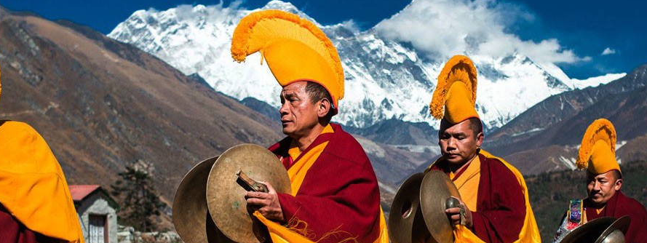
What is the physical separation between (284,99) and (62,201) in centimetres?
151

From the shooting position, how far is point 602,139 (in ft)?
26.2

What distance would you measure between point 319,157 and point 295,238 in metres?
0.49

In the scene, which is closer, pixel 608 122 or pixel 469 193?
pixel 469 193

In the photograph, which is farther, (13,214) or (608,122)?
(608,122)

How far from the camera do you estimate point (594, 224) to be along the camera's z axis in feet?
22.9

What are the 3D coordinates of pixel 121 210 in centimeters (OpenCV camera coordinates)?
(-881, 390, 4267)

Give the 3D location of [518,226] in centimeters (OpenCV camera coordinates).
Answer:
(127, 68, 622)

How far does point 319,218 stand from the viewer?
4766mm

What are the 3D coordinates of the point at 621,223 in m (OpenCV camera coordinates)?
(2.18, 0.75, 6.98)

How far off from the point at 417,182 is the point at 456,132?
23.2 inches

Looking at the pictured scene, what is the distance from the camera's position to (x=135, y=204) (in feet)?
132

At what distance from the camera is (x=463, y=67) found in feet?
22.4

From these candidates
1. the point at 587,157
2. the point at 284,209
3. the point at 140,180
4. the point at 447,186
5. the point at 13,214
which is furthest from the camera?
the point at 140,180

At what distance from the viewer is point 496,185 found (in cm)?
636

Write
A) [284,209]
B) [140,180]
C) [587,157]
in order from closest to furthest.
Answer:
1. [284,209]
2. [587,157]
3. [140,180]

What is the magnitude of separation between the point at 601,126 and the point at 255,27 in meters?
3.76

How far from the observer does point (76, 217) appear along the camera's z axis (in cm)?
437

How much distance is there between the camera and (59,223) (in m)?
4.07

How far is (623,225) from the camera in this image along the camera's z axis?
23.2 ft

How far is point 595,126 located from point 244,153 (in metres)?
4.23

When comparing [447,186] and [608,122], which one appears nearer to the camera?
[447,186]

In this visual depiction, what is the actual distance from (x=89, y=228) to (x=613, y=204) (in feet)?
60.6
